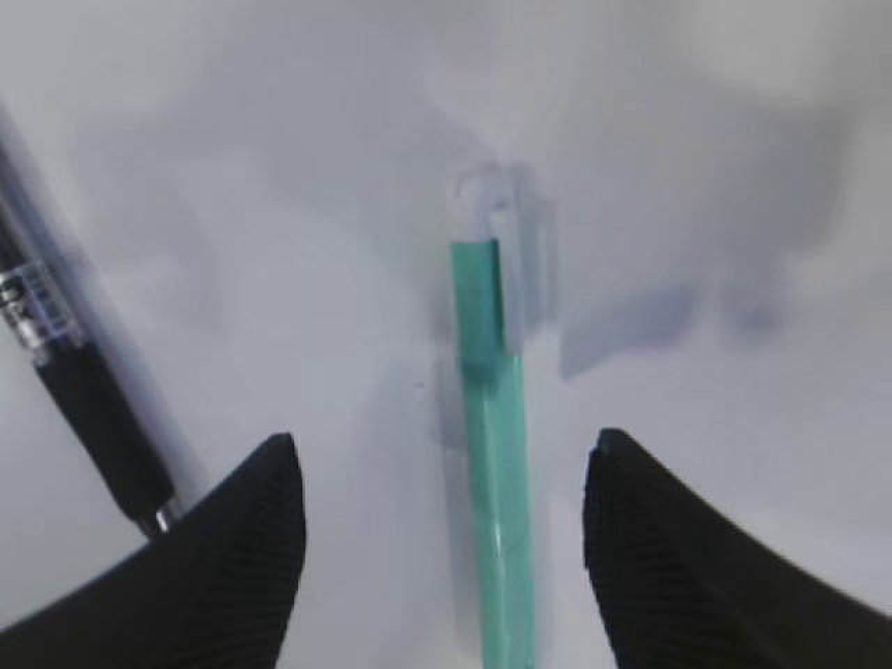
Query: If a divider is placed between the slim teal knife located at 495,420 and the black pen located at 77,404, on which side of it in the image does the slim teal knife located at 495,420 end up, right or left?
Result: right
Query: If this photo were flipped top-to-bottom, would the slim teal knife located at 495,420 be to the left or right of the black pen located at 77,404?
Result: right
